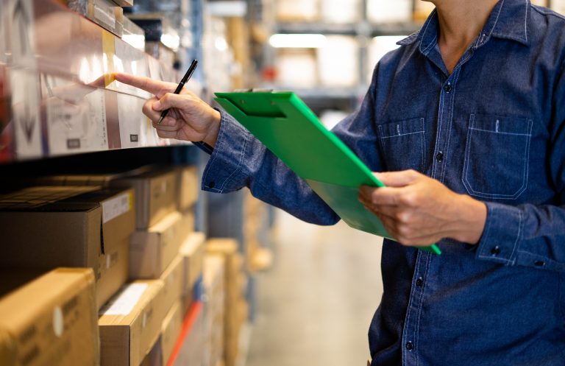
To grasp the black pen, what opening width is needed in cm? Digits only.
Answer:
0.8
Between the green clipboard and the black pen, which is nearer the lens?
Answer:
green clipboard
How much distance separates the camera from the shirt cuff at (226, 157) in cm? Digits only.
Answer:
119.1
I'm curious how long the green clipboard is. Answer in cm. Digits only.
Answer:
34.3
